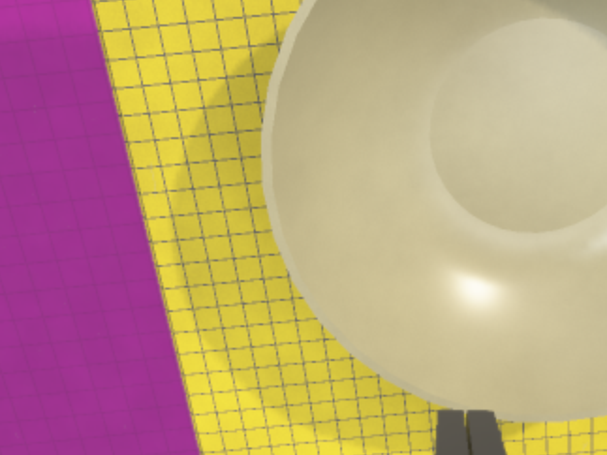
Tell me the distance from the viewpoint to the bowl at (564, 143). (Unit: cm)

27.3

Tell me the distance from the viewpoint to the surface at (305, 66). (Unit: cm)

23.8

Tell me the distance from the viewpoint to the surface at (72, 203). (Unit: cm)

127.8

